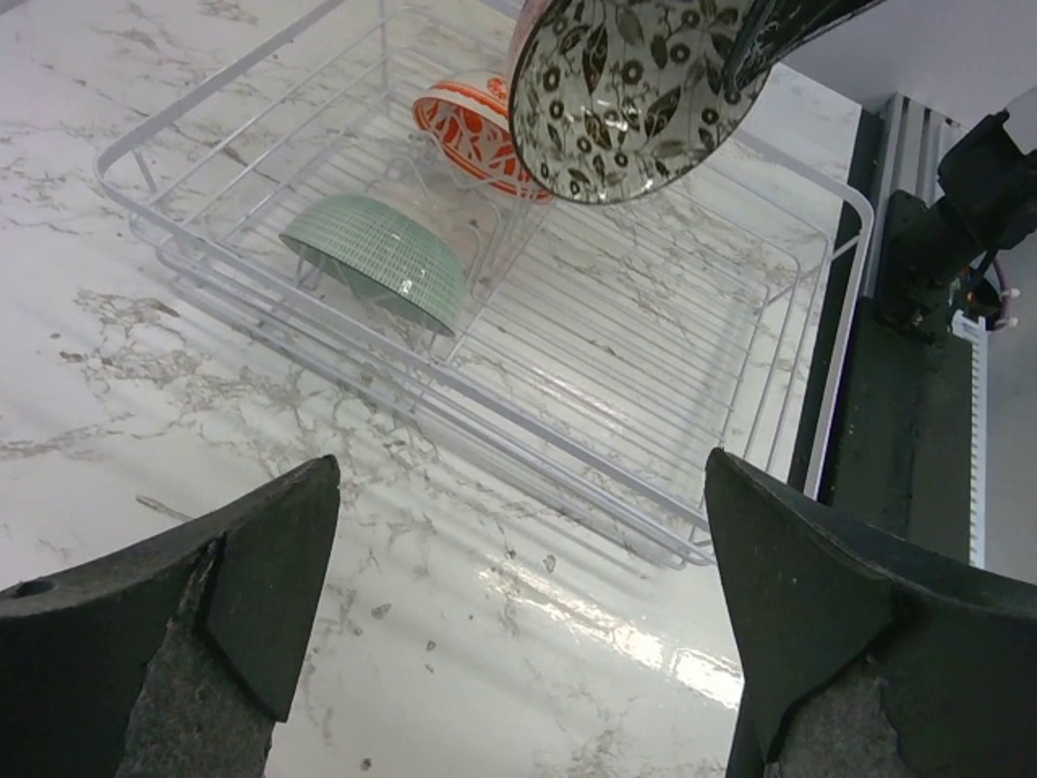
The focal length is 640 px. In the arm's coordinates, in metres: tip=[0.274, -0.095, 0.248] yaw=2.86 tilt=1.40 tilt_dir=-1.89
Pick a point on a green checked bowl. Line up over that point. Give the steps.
Green checked bowl: at (397, 266)
Spot straight below the gripper: (441, 634)
Error right in the picture ≈ -0.041 m
Error up in the picture ≈ 0.157 m
Picture right, in the arm's axes = (cos(yaw), sin(yaw)) = (cos(2.86), sin(2.86)) = (-0.961, 0.278)
Picture up, in the arm's axes = (-sin(yaw), cos(yaw)) = (-0.278, -0.961)
Move = error right * picture right + error up * picture up = -0.041 * (-0.961, 0.278) + 0.157 * (-0.278, -0.961) = (-0.004, -0.162) m
Target = tip + move = (0.274, -0.095) + (-0.004, -0.162) = (0.270, -0.257) m
Length of the move = sqrt((-0.004)^2 + (-0.162)^2) = 0.162 m
Lined up before moving (within 0.02 m)? 0.162 >= 0.02, so no
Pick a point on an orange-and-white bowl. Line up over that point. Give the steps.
Orange-and-white bowl: at (470, 106)
Spot straight below the gripper: (441, 634)
Error right in the picture ≈ -0.010 m (measured in the arm's xy plane; from this camera angle, the point appears right of the landing spot)
Error up in the picture ≈ 0.287 m
Picture right, in the arm's axes = (cos(yaw), sin(yaw)) = (cos(2.86), sin(2.86)) = (-0.961, 0.278)
Picture up, in the arm's axes = (-sin(yaw), cos(yaw)) = (-0.278, -0.961)
Move = error right * picture right + error up * picture up = -0.010 * (-0.961, 0.278) + 0.287 * (-0.278, -0.961) = (-0.070, -0.279) m
Target = tip + move = (0.274, -0.095) + (-0.070, -0.279) = (0.204, -0.374) m
Length of the move = sqrt((-0.070)^2 + (-0.279)^2) = 0.288 m
Lined up before moving (within 0.02 m)? 0.288 >= 0.02, so no
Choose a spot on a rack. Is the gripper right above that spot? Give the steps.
Rack: at (635, 339)
Spot straight below the gripper: (441, 634)
Error right in the picture ≈ 0.136 m
Error up in the picture ≈ 0.220 m
Picture right, in the arm's axes = (cos(yaw), sin(yaw)) = (cos(2.86), sin(2.86)) = (-0.961, 0.278)
Picture up, in the arm's axes = (-sin(yaw), cos(yaw)) = (-0.278, -0.961)
Move = error right * picture right + error up * picture up = 0.136 * (-0.961, 0.278) + 0.220 * (-0.278, -0.961) = (-0.192, -0.174) m
Target = tip + move = (0.274, -0.095) + (-0.192, -0.174) = (0.082, -0.269) m
Length of the move = sqrt((-0.192)^2 + (-0.174)^2) = 0.259 m
Lined up (within 0.02 m)? 0.259 >= 0.02, so no
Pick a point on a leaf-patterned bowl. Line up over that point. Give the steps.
Leaf-patterned bowl: at (621, 106)
Spot straight below the gripper: (441, 634)
Error right in the picture ≈ 0.056 m
Error up in the picture ≈ 0.209 m
Picture right, in the arm's axes = (cos(yaw), sin(yaw)) = (cos(2.86), sin(2.86)) = (-0.961, 0.278)
Picture up, in the arm's axes = (-sin(yaw), cos(yaw)) = (-0.278, -0.961)
Move = error right * picture right + error up * picture up = 0.056 * (-0.961, 0.278) + 0.209 * (-0.278, -0.961) = (-0.112, -0.185) m
Target = tip + move = (0.274, -0.095) + (-0.112, -0.185) = (0.162, -0.280) m
Length of the move = sqrt((-0.112)^2 + (-0.185)^2) = 0.216 m
Lined up before moving (within 0.02 m)? 0.216 >= 0.02, so no
